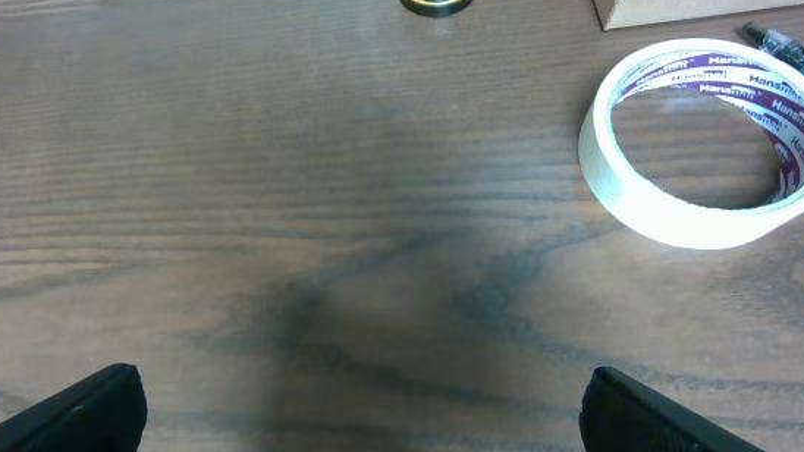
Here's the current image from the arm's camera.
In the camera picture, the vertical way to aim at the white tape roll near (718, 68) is up.
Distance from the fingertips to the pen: twenty-six centimetres.
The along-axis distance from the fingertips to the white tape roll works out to fifteen centimetres.
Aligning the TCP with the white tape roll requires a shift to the right.
